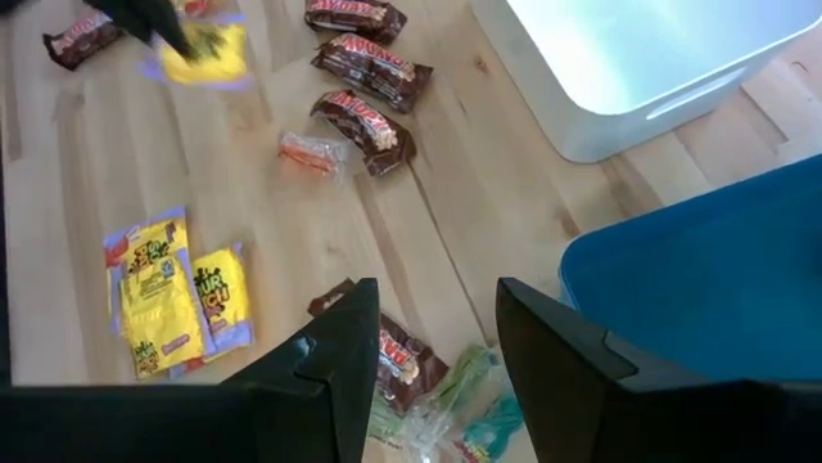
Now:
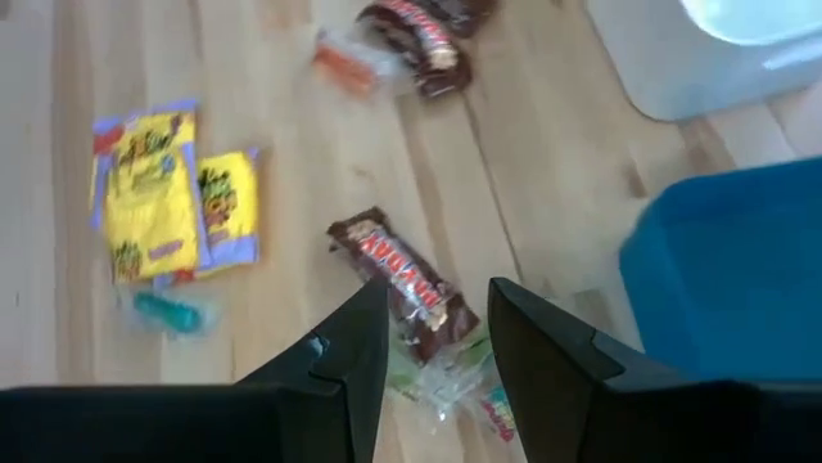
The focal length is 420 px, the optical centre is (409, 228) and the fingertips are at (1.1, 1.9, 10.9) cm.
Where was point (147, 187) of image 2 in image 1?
[153, 291]
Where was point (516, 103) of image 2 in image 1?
[456, 165]
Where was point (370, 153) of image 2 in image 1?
[337, 231]
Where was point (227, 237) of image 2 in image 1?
[226, 325]
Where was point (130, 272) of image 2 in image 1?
[149, 366]
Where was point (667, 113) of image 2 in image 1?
[587, 157]
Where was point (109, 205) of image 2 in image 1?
[125, 311]
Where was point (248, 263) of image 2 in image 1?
[246, 345]
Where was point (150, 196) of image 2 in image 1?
[157, 298]
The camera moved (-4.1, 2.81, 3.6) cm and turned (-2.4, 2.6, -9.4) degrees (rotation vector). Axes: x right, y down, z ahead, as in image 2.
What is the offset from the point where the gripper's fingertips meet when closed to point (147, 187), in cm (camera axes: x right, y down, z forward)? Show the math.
In image 1: (153, 291)
Lens distortion: small
Without the rotation = (153, 291) rotated by (2.4, -2.6, 9.4) degrees = (121, 230)
Shift in y = 230 - 187 = 43 px
Pixels from centre = 230 - 228 = 2 px
Depth = (focal length × move down - pixels from centre × move ahead) / shift = (420 × 2.81 - 2 × 3.6) / 43 = (1180.2 - 7.2) / 43 = 1173 / 43 = 27.3 cm
Right of the camera ≈ -17.3 cm
Down from the camera ≈ -2.7 cm
Offset = (right, down, depth) - fingertips = (-17.3, -2.7, 27.3) - (1.1, 1.9, 10.9) = (-18.4, -4.6, 16.4) cm
If I closed now, would that point be between the fingertips? no
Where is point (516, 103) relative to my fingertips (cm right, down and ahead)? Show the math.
In image 1: (456, 165)
Lens distortion: small
Without the rotation = (456, 165) rotated by (2.4, -2.6, 9.4) degrees = (448, 154)
Shift in x = 448 - 516 = -68 px
Pixels from centre = 448 - 409 = 39 px
Depth = (focal length × move right - pixels from centre × move ahead) / shift = (420 × (-4.1) - 39 × 3.6) / (-68) = (-1722 - 140.4) / (-68) = -1862.4 / (-68) = 27.4 cm
Right of the camera = (x - centre x) × depth / focal length = (516 - 409) × 27.4 / 420 = 7.0 cm
Down from the camera = (y - centre y) × depth / focal length = (103 - 228) × 27.4 / 420 = -8.2 cm
Offset = (right, down, depth) - fingertips = (7.0, -8.2, 27.4) - (1.1, 1.9, 10.9) = (5.9, -10.1, 16.5) cm
If I closed now, would that point be between the fingertips? no
